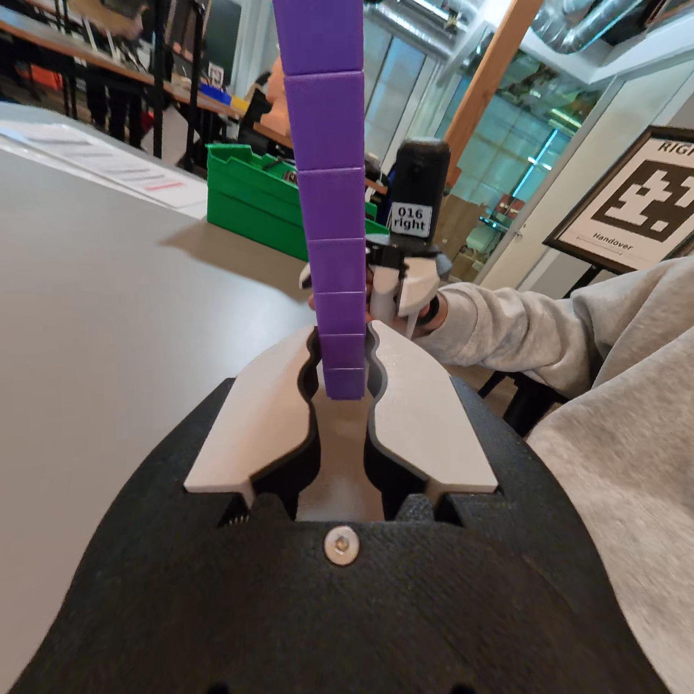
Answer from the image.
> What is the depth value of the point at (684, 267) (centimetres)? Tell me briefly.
The point at (684, 267) sits 27.9 centimetres from the camera.
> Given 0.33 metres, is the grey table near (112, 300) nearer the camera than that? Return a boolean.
true
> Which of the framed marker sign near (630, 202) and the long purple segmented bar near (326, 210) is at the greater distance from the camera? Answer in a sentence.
Out of the framed marker sign near (630, 202) and the long purple segmented bar near (326, 210), the one further from the camera is the framed marker sign.
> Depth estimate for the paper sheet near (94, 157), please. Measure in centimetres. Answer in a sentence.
The range from the camera to the paper sheet near (94, 157) is 47.4 centimetres.
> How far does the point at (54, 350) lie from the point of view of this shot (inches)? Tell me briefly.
The point at (54, 350) sits 7.5 inches from the camera.
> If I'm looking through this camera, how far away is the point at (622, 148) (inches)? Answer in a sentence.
Along the camera's viewing axis, the point at (622, 148) is 97.4 inches out.
